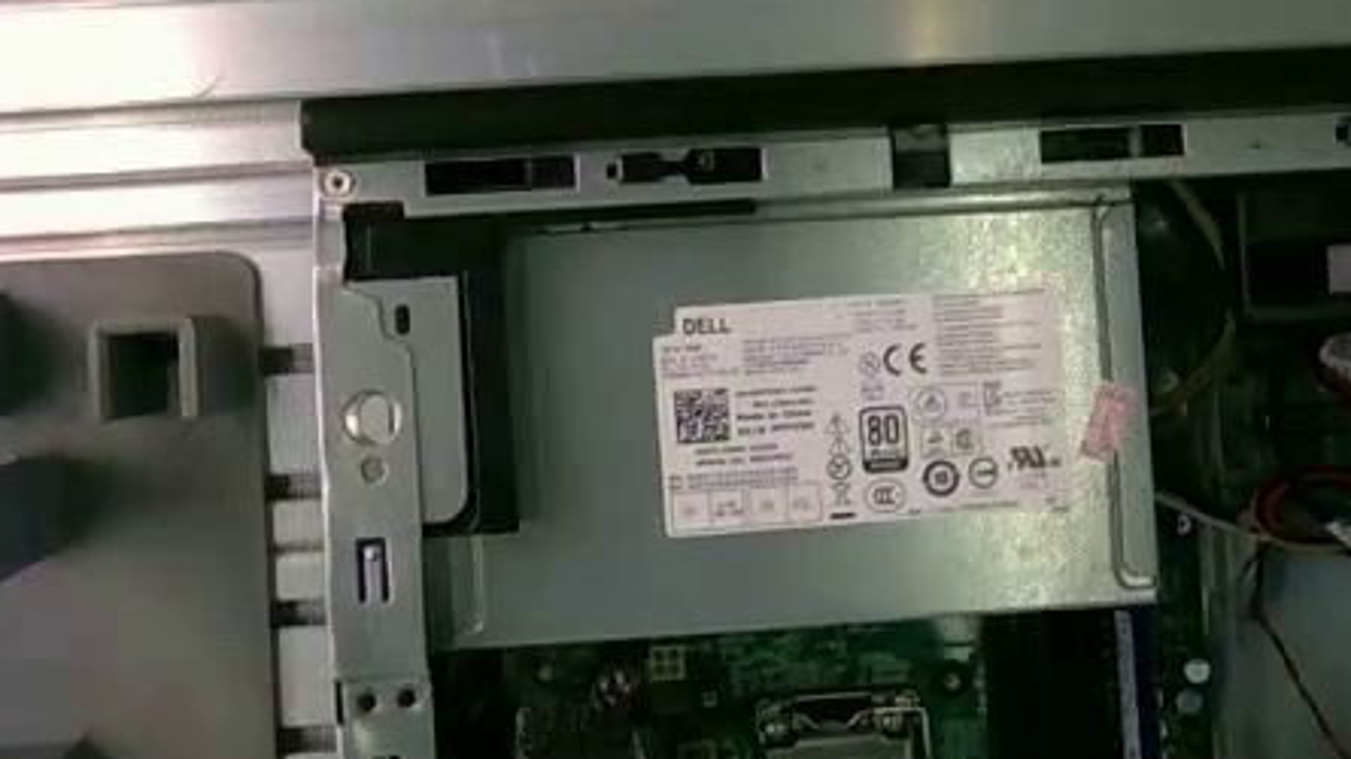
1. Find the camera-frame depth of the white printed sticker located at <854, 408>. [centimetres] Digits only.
22.4
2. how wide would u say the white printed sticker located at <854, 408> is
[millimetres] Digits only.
41
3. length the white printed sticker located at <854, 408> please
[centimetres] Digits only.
7.6
